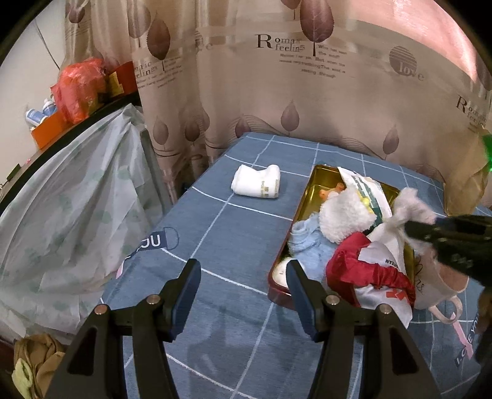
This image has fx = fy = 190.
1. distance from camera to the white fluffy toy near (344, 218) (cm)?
18.8 centimetres.
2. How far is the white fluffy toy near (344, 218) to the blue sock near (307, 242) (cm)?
5.2 centimetres.
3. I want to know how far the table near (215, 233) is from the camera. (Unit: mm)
279 millimetres.
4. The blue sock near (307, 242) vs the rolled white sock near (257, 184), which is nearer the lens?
The blue sock.
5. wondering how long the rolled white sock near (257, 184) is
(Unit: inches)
3.2 inches.
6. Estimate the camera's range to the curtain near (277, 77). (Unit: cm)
37.3 centimetres.
